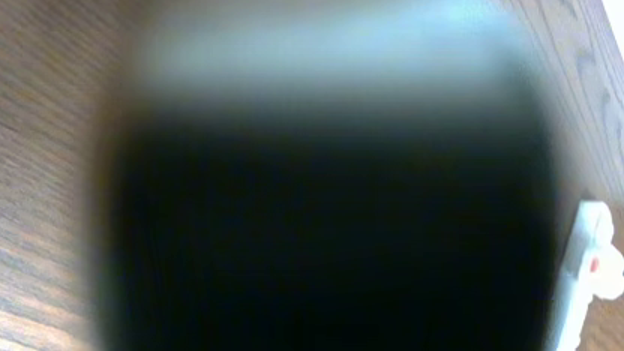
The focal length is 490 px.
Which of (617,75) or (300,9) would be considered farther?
(617,75)

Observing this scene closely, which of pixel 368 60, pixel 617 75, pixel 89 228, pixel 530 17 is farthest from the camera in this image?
pixel 617 75

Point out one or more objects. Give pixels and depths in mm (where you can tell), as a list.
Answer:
- phone (330, 240)
- socket (581, 285): 535 mm

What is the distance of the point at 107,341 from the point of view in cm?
21.9

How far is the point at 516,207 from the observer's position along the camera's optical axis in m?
0.465

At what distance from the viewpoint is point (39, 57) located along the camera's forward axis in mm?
196

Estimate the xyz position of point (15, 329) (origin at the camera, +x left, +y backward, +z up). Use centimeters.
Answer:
(12.1, -19.5, -6.3)

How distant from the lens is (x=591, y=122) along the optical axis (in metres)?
0.584

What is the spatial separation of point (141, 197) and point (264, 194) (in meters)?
0.060

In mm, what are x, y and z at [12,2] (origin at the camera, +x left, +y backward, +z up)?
(113, -190, 65)

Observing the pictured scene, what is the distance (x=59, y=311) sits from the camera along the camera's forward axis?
0.205 m

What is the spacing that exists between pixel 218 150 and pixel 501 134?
291mm

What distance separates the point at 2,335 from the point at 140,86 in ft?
0.389

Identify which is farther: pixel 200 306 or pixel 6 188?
pixel 200 306

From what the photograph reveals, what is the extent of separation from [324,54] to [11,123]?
0.163m

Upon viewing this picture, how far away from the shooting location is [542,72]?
0.485 m

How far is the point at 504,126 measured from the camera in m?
0.439

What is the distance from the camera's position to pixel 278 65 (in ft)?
0.870
